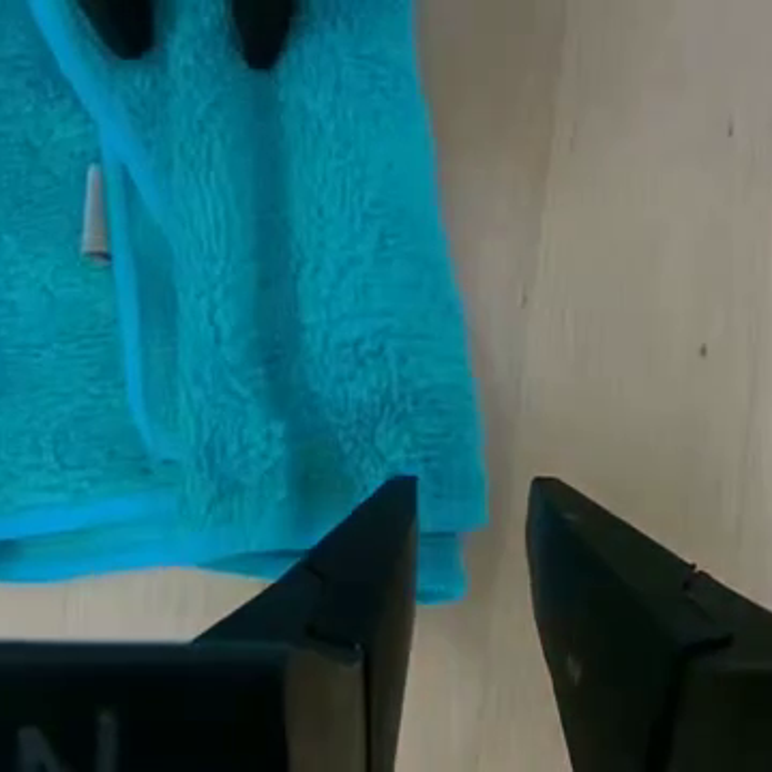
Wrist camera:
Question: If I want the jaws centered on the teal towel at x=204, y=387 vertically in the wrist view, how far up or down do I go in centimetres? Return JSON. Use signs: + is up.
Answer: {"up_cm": 1.1}

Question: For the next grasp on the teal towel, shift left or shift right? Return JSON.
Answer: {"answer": "left"}

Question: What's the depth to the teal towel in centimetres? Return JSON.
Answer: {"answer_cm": 13.5}

